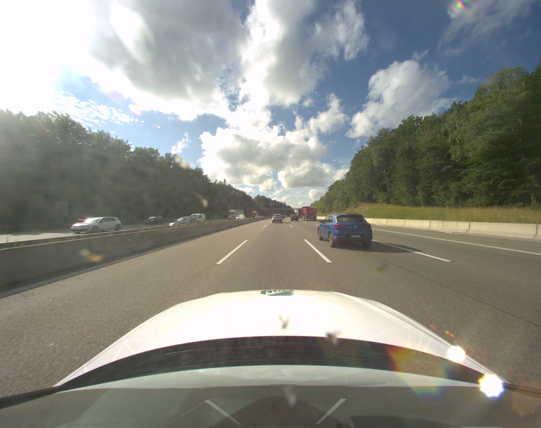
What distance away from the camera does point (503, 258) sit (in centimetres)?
655

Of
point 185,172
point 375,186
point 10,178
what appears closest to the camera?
point 10,178

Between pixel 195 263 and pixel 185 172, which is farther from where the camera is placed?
pixel 185 172

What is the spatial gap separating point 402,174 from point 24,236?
171ft

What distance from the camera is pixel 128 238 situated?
8.63 meters

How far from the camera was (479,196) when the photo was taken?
28.1m

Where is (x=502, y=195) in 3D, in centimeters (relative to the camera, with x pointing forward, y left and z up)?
(2569, -2893, 219)

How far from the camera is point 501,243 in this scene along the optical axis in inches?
372

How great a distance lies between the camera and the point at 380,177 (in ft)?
182

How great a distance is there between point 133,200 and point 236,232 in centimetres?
4569

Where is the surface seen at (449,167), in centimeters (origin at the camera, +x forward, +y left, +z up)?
(3165, -2741, 703)

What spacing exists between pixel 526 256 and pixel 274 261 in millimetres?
8312

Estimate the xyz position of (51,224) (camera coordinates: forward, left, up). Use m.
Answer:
(28.13, 30.92, -1.55)

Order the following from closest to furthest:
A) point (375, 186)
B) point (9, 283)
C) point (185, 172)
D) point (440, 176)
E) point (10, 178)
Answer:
point (9, 283) → point (10, 178) → point (440, 176) → point (375, 186) → point (185, 172)

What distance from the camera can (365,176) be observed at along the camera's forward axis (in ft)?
191

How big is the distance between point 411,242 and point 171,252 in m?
11.5

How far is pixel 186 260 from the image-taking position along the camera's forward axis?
22.8ft

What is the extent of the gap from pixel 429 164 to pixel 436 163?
2.85 ft

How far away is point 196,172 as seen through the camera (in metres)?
78.5

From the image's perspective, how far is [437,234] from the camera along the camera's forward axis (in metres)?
13.7

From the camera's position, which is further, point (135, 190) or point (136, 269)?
point (135, 190)

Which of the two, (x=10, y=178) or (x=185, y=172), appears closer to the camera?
(x=10, y=178)

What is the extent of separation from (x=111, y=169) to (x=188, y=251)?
52.7 m
